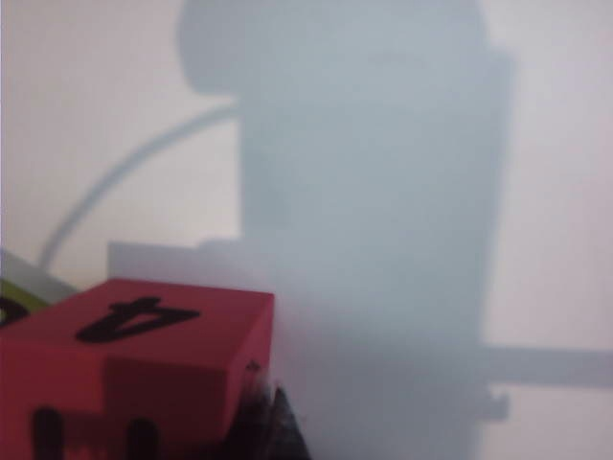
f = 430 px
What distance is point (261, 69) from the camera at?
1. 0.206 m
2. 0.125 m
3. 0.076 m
2
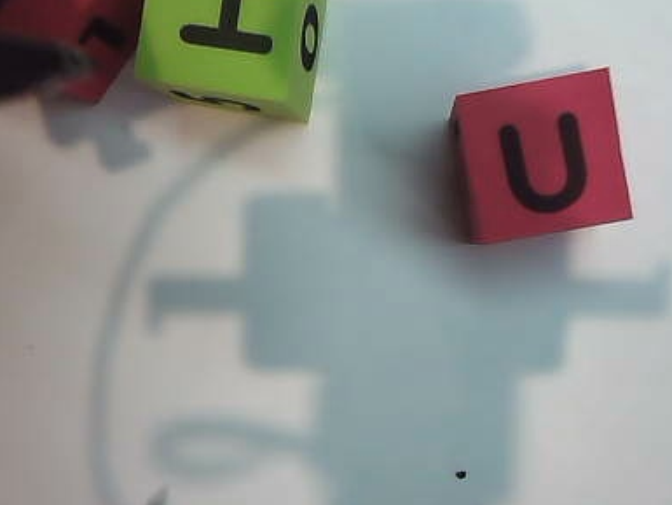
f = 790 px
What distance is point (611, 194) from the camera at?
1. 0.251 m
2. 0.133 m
1
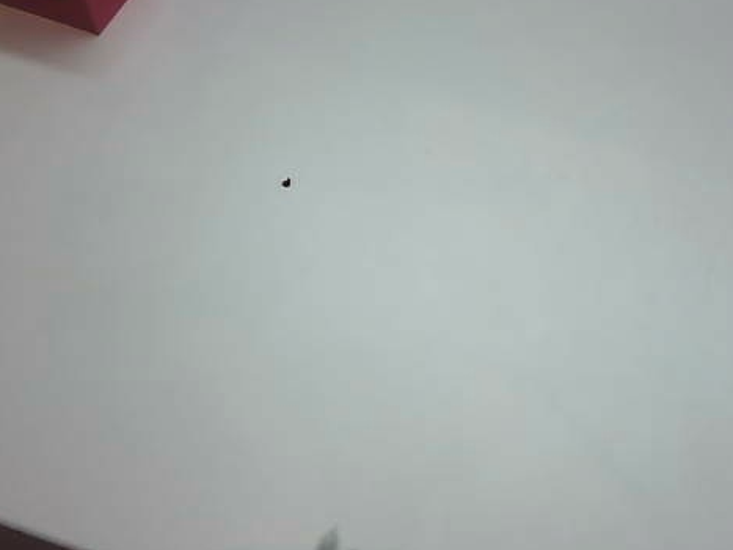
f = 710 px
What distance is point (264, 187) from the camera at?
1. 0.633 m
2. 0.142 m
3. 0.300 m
3
